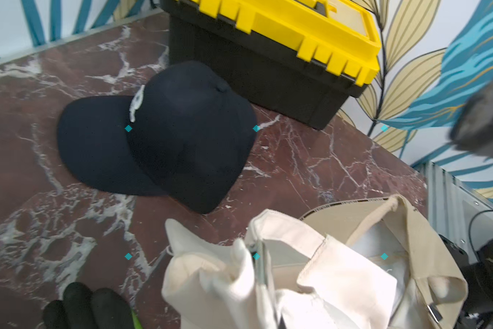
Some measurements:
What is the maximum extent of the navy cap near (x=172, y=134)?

9.7 inches

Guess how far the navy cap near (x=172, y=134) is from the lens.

10.8 inches

